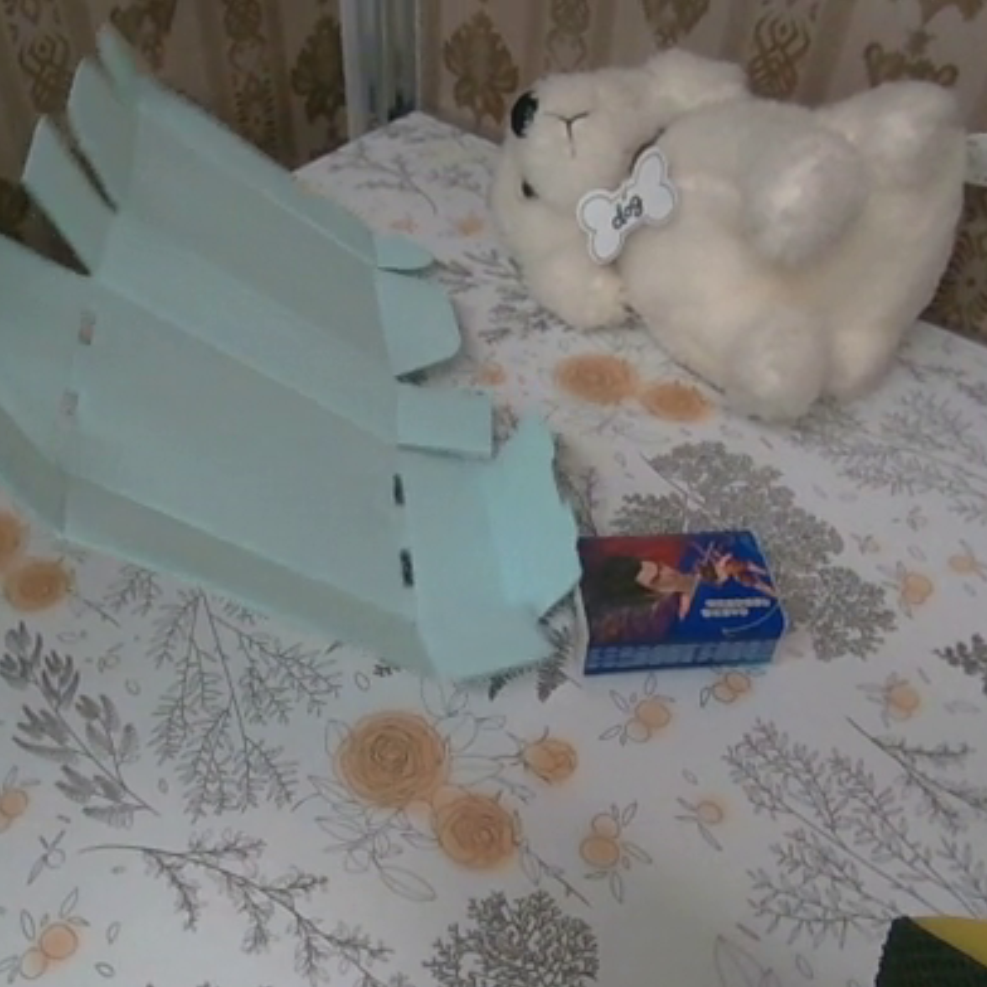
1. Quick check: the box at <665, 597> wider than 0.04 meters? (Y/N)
Y
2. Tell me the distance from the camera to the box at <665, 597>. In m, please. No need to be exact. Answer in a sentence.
Judging by eye, the box at <665, 597> is 0.37 meters from the camera.
